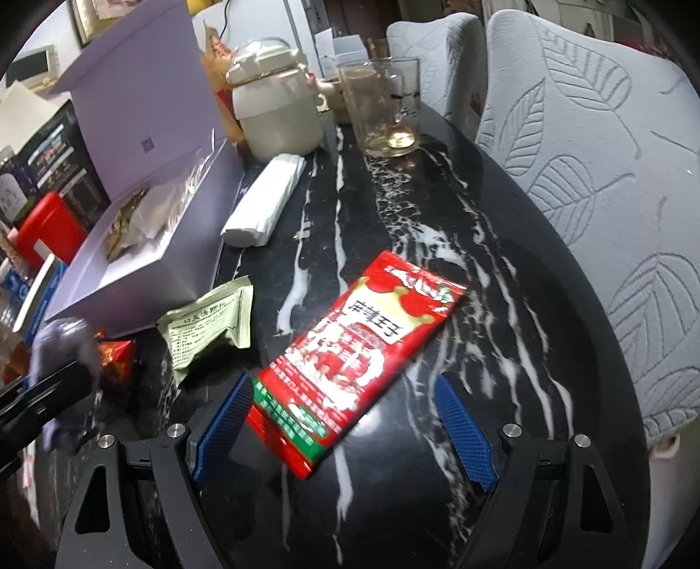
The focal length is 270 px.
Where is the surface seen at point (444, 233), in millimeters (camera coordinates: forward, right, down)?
(186, 68, -37)

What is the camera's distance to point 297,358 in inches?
5.25

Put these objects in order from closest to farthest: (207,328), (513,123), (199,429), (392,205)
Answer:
(199,429), (207,328), (392,205), (513,123)

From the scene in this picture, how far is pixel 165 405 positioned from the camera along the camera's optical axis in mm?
136

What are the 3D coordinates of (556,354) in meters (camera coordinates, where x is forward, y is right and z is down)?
(0.116, 0.117, 0.037)

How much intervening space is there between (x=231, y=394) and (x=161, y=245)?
248 mm

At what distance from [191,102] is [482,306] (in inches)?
14.39

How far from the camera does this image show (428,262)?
0.171 metres

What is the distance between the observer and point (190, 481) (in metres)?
0.049

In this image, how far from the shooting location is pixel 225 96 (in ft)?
0.822

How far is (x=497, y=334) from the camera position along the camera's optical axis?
132 mm

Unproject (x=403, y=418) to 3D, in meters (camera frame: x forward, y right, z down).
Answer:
(0.116, 0.026, 0.063)

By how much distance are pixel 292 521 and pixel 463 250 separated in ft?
0.623

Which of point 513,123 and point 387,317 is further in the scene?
point 513,123

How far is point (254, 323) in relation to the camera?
0.165 m

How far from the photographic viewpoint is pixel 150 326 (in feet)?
0.590

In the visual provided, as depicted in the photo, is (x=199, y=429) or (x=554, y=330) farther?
(x=554, y=330)

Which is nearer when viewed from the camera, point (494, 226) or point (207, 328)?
point (207, 328)

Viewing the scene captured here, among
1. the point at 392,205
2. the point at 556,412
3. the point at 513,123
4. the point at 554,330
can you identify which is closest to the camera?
the point at 556,412

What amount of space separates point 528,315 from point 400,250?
3.73 inches

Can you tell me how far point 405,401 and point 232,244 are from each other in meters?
0.183

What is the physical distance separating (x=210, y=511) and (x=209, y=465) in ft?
0.259

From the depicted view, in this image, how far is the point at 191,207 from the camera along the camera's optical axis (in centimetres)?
17.8
